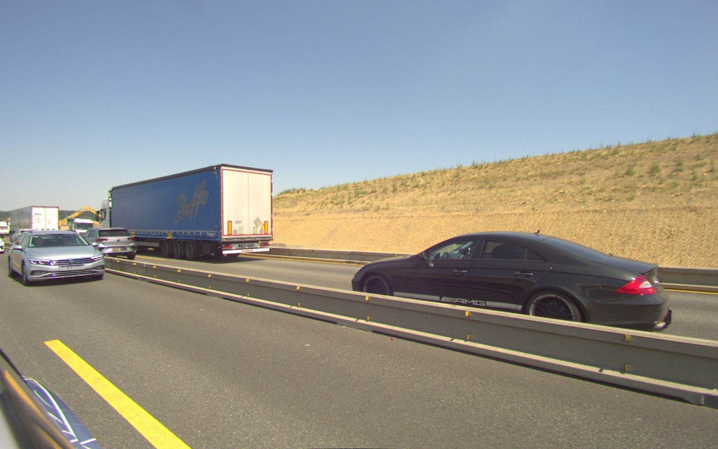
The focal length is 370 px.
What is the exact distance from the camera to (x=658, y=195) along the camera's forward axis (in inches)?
1245

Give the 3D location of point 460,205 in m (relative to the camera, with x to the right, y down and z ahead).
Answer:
(12.55, -1.96, 43.85)

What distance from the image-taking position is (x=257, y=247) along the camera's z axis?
15734 mm

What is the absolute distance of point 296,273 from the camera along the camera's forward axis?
12452 millimetres

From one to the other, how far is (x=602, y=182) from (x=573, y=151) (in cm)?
991

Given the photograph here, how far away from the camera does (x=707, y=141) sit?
3966 centimetres

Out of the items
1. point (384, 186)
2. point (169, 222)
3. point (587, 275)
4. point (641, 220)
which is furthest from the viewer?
point (384, 186)

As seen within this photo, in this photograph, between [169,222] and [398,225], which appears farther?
[398,225]

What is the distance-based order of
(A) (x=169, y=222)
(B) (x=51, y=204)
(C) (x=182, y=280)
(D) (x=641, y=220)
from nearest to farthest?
(C) (x=182, y=280), (A) (x=169, y=222), (D) (x=641, y=220), (B) (x=51, y=204)

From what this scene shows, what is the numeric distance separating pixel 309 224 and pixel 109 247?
40.5 m

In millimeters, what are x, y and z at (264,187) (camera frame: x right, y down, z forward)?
(-3786, -1474, 15924)

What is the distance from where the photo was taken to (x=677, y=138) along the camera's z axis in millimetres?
41336

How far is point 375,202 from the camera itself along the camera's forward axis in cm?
5995

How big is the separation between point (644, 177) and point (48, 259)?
48196mm

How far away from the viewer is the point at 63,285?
10.2 meters

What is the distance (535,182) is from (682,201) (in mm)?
16833

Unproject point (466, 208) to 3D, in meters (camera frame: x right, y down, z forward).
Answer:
(12.94, -1.64, 42.54)

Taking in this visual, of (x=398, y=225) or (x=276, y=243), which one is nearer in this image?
(x=276, y=243)

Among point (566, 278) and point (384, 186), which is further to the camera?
point (384, 186)

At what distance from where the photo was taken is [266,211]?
16.0 m

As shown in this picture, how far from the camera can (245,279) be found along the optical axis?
35.9ft

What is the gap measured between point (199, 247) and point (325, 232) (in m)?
35.3

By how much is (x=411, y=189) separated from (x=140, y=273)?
1996 inches
